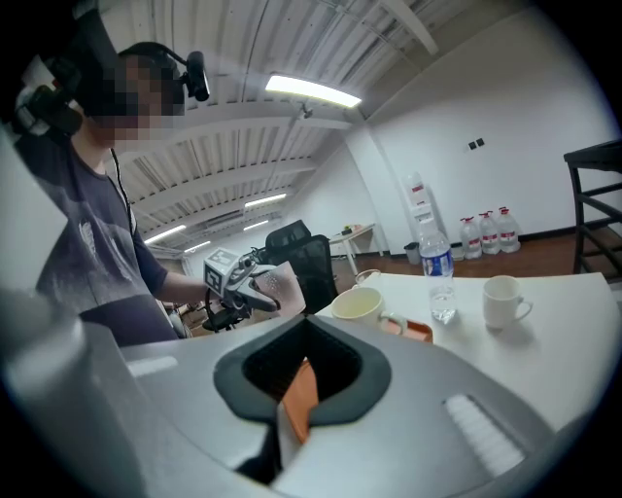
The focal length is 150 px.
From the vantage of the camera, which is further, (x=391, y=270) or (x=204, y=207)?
(x=204, y=207)

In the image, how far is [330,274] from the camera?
0.95 meters

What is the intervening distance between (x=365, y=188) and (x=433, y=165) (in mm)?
1357

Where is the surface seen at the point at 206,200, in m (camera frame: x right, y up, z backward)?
(-2.840, 1.193, -3.533)

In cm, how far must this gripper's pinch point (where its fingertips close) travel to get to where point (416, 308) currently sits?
38.2

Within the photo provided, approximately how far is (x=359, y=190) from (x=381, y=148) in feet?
3.21

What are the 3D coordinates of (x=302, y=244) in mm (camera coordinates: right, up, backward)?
(-39, -7, -1012)

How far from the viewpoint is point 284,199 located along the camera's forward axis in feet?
17.43

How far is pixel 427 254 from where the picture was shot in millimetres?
244

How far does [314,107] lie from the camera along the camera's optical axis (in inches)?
73.07

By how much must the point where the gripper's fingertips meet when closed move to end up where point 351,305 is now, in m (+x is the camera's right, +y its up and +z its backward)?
(0.086, -0.062, -0.145)

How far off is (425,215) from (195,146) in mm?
3562

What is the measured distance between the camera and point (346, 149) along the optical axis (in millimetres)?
2784

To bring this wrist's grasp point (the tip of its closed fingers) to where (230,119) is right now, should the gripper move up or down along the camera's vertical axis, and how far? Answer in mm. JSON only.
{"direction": "up", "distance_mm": 1503}

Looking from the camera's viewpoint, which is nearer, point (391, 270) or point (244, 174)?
point (391, 270)

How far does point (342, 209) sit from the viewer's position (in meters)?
3.57

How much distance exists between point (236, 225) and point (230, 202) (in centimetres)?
82.1

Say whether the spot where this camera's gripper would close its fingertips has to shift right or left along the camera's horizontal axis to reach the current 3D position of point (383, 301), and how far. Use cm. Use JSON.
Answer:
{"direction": "right", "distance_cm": 11.8}

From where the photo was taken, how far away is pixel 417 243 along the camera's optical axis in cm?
204.4

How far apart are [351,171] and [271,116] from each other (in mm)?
1996

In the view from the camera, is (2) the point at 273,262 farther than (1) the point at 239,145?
No

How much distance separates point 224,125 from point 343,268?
131.43 inches

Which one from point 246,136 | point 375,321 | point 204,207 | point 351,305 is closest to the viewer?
point 375,321

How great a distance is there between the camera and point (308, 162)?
3.67 m

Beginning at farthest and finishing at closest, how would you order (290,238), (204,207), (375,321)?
(204,207)
(290,238)
(375,321)

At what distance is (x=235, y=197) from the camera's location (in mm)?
4316

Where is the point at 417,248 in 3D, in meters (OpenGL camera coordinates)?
(1.672, -0.076, -1.946)
